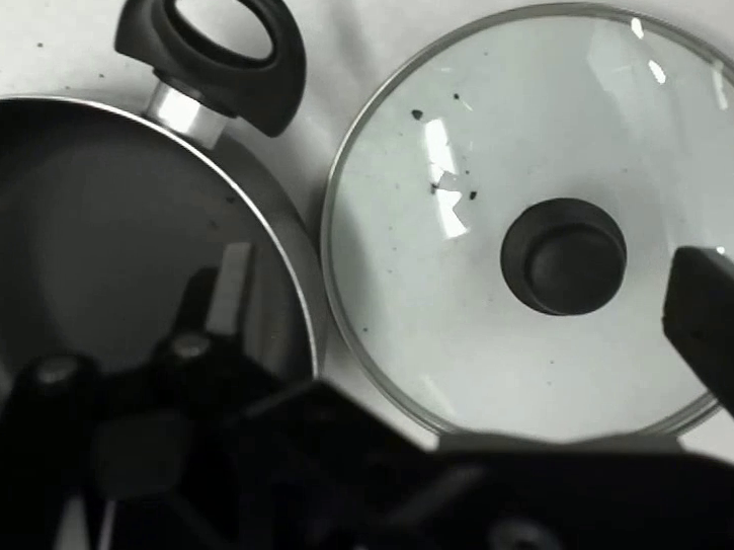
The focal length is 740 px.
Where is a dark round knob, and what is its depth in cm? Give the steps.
Pixel: (565, 242)
Endpoints: (501, 256), (626, 256)
Apparent size = 626 − 501 = 125 px
True size ≈ 5.9 cm
Distance from the camera = focal length × true size / apparent size = 740 × 5.9 / 125 = 34.9 cm
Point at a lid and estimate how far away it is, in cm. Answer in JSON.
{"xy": [569, 146], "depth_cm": 39.5}
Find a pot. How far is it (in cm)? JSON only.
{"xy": [24, 232], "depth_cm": 43.7}
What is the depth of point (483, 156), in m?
0.401
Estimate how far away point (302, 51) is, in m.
0.304
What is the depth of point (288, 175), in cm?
41.5
